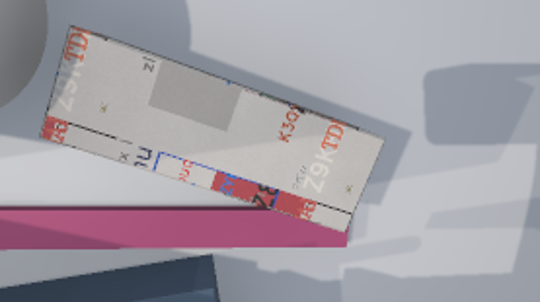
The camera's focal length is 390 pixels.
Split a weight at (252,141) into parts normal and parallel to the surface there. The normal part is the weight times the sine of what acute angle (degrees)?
90 deg
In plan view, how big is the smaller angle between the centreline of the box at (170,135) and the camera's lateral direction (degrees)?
21 deg
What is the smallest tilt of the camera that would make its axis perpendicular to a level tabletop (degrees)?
16 deg
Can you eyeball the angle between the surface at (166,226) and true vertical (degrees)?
90 deg
